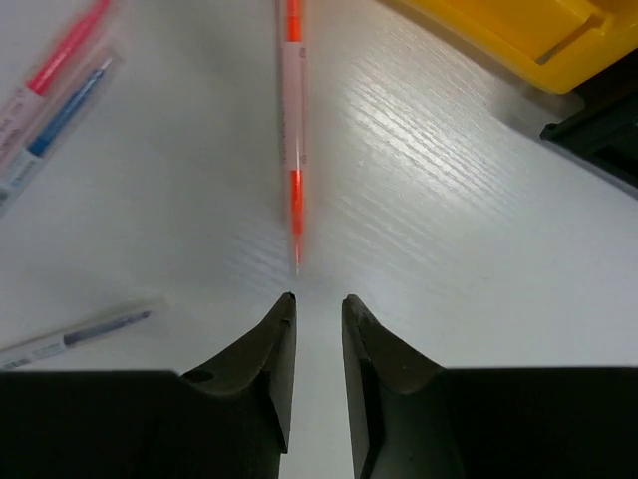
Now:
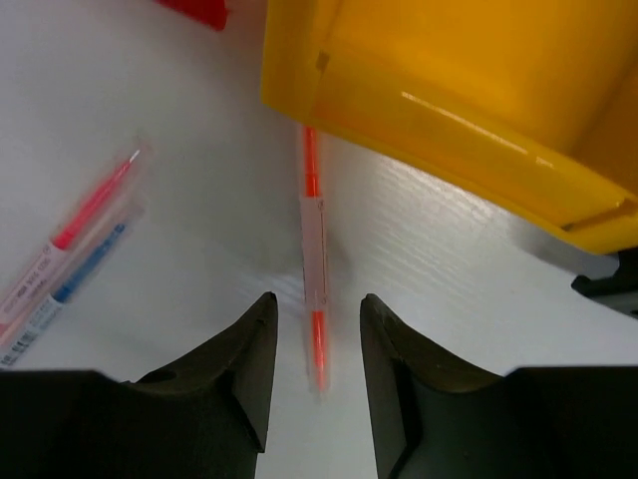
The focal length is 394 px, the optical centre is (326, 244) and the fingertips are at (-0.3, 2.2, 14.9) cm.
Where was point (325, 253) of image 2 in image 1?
[305, 108]
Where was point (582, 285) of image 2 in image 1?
[550, 132]
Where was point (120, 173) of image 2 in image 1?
[98, 8]
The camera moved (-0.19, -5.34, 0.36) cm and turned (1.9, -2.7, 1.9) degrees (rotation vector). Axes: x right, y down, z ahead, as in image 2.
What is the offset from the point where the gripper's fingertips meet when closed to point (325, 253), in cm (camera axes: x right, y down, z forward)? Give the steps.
In image 1: (305, 108)
Lens distortion: small
With the camera's turn undone = (305, 108) rotated by (-1.9, 2.7, -1.9) degrees = (319, 123)
Shift in y = 123 - 253 = -130 px
Pixels from centre = 123 - 244 = -121 px
Depth = (focal length · move down - pixels from centre · move ahead) / shift = (394 · (-5.34) - (-121) · 0.36) / (-130) = (-2103.96 - (-43.56)) / (-130) = -2060.4 / (-130) = 15.8 cm
Right of the camera = (x - centre x) · depth / focal length = (325 - 326) · 15.8 / 394 = 0.0 cm
Down from the camera = (y - centre y) · depth / focal length = (253 - 244) · 15.8 / 394 = 0.4 cm
Offset = (right, down, depth) - fingertips = (0.0, 0.4, 15.8) - (-0.3, 2.2, 14.9) = (0.3, -1.8, 0.9) cm
If I closed now, would that point be between the fingertips? no
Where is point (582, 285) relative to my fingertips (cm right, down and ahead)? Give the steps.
In image 1: (550, 132)
Lens distortion: small
With the camera's turn undone = (550, 132) rotated by (-1.9, 2.7, -1.9) degrees = (569, 135)
Shift in y = 135 - 285 = -150 px
Pixels from centre = 135 - 244 = -109 px
Depth = (focal length · move down - pixels from centre · move ahead) / shift = (394 · (-5.34) - (-109) · 0.36) / (-150) = (-2103.96 - (-39.24)) / (-150) = -2064.72 / (-150) = 13.8 cm
Right of the camera = (x - centre x) · depth / focal length = (582 - 326) · 13.8 / 394 = 9.0 cm
Down from the camera = (y - centre y) · depth / focal length = (285 - 244) · 13.8 / 394 = 1.4 cm
Offset = (right, down, depth) - fingertips = (9.0, 1.4, 13.8) - (-0.3, 2.2, 14.9) = (9.3, -0.8, -1.1) cm
If I closed now, would that point be between the fingertips? no
